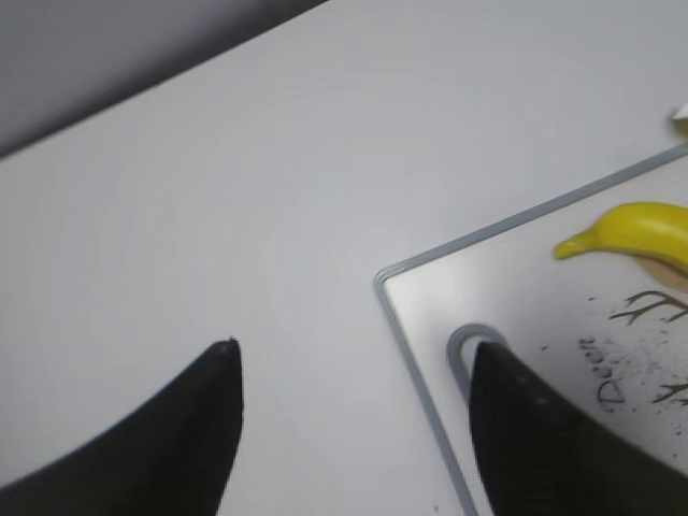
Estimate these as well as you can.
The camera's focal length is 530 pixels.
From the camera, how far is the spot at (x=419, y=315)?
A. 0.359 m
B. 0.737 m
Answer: A. 0.359 m
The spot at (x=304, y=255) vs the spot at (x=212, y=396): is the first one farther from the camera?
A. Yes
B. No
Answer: A. Yes
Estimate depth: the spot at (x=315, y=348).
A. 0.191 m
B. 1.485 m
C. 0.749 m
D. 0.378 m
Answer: D. 0.378 m
